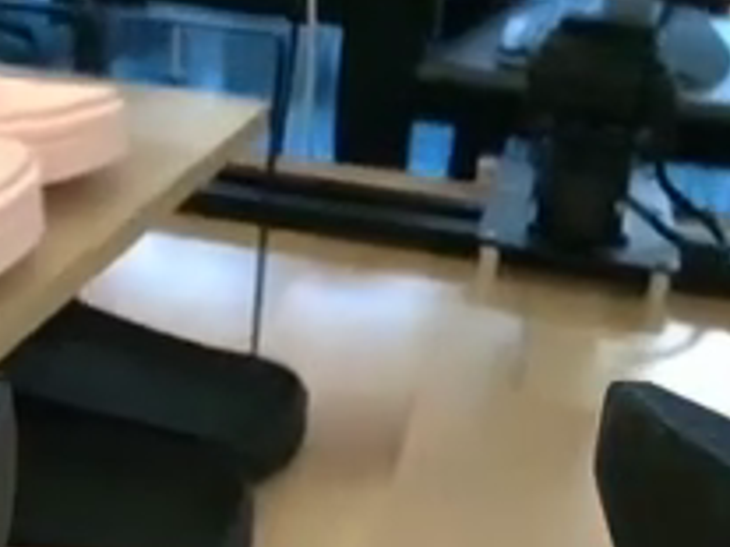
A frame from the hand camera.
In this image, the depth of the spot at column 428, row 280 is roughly 0.743 m.
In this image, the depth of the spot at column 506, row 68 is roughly 1.079 m.
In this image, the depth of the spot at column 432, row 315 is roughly 0.695 m.
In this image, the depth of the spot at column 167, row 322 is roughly 0.640 m.
